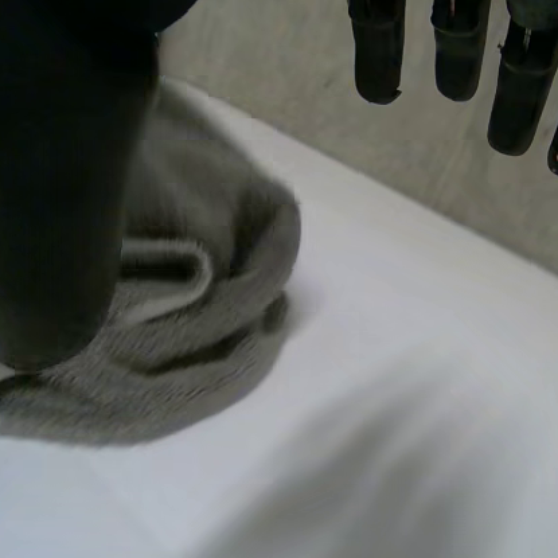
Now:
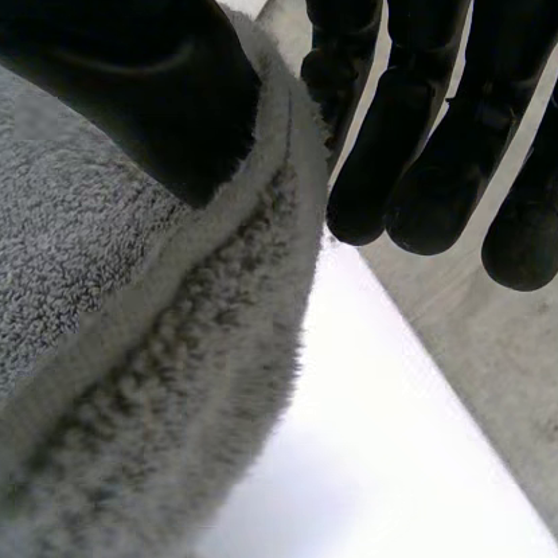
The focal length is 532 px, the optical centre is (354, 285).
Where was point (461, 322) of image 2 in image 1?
[480, 181]
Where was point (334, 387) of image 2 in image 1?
[394, 272]
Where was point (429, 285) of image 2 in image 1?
[434, 165]
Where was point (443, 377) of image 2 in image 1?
[486, 239]
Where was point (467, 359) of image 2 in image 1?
[500, 213]
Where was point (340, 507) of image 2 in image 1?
[454, 358]
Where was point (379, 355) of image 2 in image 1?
[420, 238]
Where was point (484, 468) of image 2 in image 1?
out of view
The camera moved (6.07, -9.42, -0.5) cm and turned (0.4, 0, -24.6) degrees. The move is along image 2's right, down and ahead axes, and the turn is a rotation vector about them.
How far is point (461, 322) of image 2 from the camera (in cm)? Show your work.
Same point in image 1: (480, 181)
Lens distortion: small
Corrected for the turn = (480, 181) rotated by (-0.4, 0, 24.6) degrees = (511, 247)
Disparity in y = 247 - 322 = -75 px
Pixels from centre = 247 - 285 = -38 px
Depth = (focal length * move down - pixels from centre * move ahead) / disparity = (532 * (-9.42) - (-38) * (-0.5)) / (-75) = (-5011.44 - 19) / (-75) = -5030.44 / (-75) = 67.1 cm
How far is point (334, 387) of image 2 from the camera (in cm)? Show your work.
Same point in image 1: (394, 272)
Lens distortion: small
Corrected for the turn = (394, 272) rotated by (-0.4, 0, 24.6) degrees = (395, 293)
Disparity in y = 293 - 387 = -94 px
Pixels from centre = 293 - 285 = 8 px
Depth = (focal length * move down - pixels from centre * move ahead) / disparity = (532 * (-9.42) - 8 * (-0.5)) / (-94) = (-5011.44 - (-4)) / (-94) = -5007.44 / (-94) = 53.3 cm
